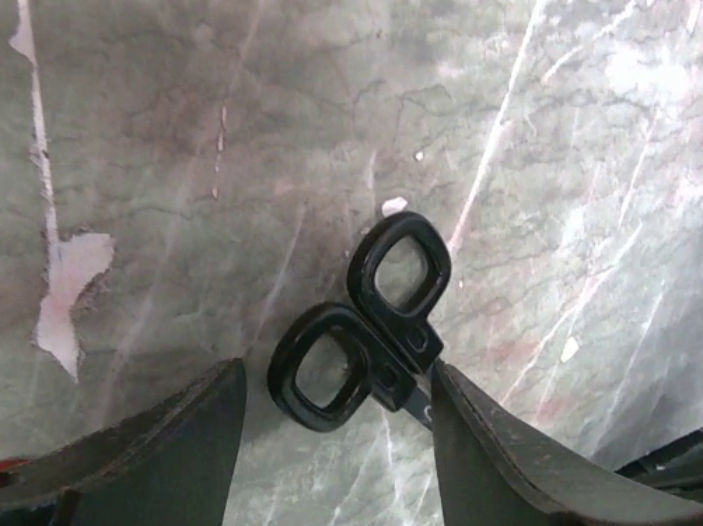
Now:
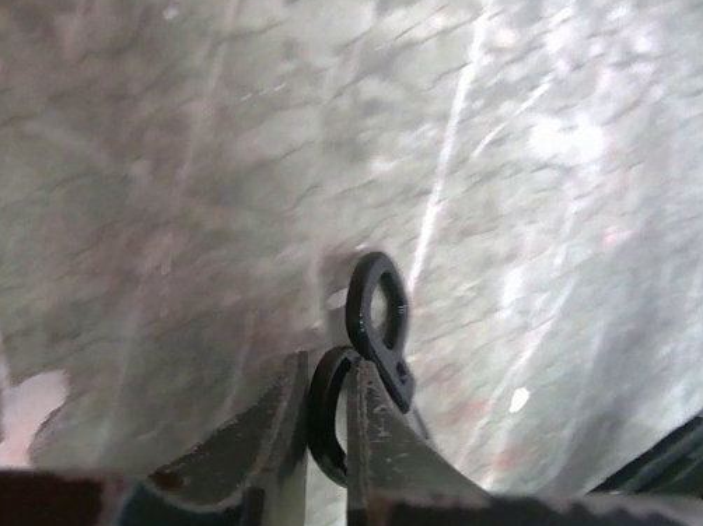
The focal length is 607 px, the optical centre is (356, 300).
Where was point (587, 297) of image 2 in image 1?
[652, 251]
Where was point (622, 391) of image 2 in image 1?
[679, 360]
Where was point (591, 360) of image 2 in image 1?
[649, 320]
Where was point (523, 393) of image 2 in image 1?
[574, 343]
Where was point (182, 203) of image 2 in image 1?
[242, 78]
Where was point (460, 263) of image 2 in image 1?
[520, 190]
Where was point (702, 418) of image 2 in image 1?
out of view
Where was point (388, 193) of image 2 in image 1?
[453, 102]
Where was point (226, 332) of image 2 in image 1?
[275, 222]
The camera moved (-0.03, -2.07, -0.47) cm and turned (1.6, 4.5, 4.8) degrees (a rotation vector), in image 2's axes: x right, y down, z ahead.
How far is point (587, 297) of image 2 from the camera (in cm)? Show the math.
Match in image 1: (652, 251)
Lens distortion: small
With the camera's turn undone = (652, 251) rotated by (-1.6, -4.5, -4.8) degrees = (590, 248)
Shift in y = 248 - 297 = -49 px
Pixels from centre = 248 - 300 = -52 px
Depth = (focal length * move down - pixels from centre * move ahead) / shift = (607 * (-2.07) - (-52) * (-0.47)) / (-49) = (-1256.49 - 24.44) / (-49) = -1280.93 / (-49) = 26.1 cm
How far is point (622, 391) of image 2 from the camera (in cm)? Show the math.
Match in image 1: (679, 360)
Lens distortion: small
With the camera's turn undone = (679, 360) rotated by (-1.6, -4.5, -4.8) degrees = (625, 350)
Shift in y = 350 - 391 = -41 px
Pixels from centre = 350 - 300 = 50 px
Depth = (focal length * move down - pixels from centre * move ahead) / shift = (607 * (-2.07) - 50 * (-0.47)) / (-41) = (-1256.49 - (-23.5)) / (-41) = -1232.99 / (-41) = 30.1 cm
